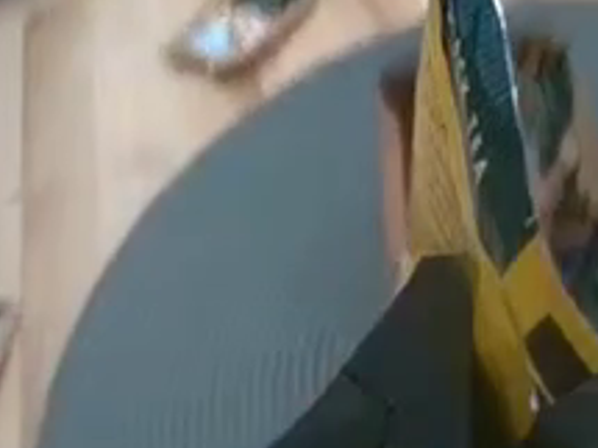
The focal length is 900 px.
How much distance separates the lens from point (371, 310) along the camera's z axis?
1.179 feet

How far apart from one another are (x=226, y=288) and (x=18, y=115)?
207 mm

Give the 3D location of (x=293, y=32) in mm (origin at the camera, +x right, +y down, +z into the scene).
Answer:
(-2, -104, 481)

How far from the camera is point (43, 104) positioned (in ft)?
1.719

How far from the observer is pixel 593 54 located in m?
0.392

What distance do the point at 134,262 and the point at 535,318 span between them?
35.1cm

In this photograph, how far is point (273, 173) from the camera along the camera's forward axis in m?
0.422

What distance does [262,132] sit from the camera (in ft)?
1.450

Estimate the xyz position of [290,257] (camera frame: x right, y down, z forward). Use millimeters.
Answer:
(-3, 14, 390)

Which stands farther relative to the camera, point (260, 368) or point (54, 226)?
point (54, 226)

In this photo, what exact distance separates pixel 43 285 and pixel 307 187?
0.135 metres

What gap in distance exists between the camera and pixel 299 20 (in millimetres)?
483

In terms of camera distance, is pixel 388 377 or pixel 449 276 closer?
pixel 388 377

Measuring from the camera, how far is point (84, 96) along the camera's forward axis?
0.515m

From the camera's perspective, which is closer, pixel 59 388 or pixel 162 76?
pixel 59 388

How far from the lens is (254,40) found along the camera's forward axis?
477mm

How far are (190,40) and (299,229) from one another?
156mm
